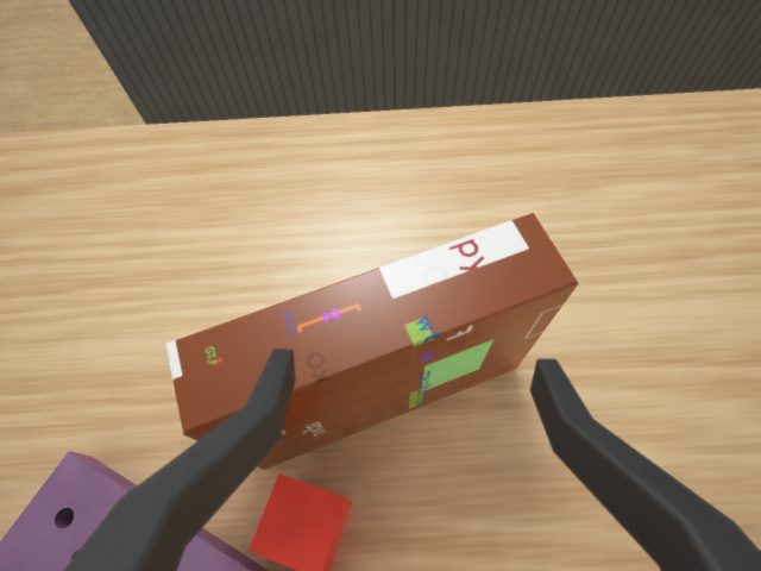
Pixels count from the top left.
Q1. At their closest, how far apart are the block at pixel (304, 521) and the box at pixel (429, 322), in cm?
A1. 0.9 centimeters

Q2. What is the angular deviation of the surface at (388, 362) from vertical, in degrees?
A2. 1 degree

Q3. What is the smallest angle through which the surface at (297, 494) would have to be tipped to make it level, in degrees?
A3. 0 degrees

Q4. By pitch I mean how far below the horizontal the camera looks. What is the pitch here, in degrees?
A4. 64 degrees

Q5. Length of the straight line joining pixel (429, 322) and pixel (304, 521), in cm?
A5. 10.5 centimeters

